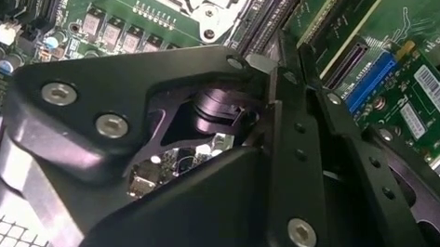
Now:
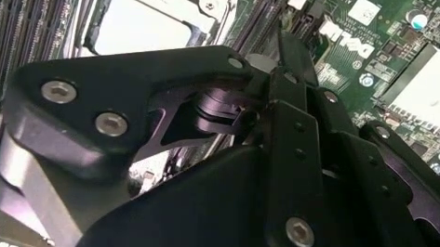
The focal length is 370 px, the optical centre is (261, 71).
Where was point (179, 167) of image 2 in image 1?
hidden
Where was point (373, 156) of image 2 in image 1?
on the gripper
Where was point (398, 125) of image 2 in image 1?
out of view
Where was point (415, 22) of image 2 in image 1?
out of view
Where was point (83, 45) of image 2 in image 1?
out of view
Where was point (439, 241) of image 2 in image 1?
on the gripper
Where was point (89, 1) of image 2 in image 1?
out of view
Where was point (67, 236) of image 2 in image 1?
on the gripper
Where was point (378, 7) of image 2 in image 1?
out of view
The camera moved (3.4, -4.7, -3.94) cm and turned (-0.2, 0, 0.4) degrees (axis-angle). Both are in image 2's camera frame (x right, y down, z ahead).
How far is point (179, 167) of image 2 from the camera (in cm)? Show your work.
Match in image 1: hidden, so can't triangulate
Estimated depth ≈ 24.3 cm
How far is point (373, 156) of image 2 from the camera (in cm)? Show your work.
Match in image 1: it moves with the camera, so can't triangulate
Estimated depth ≈ 9.8 cm
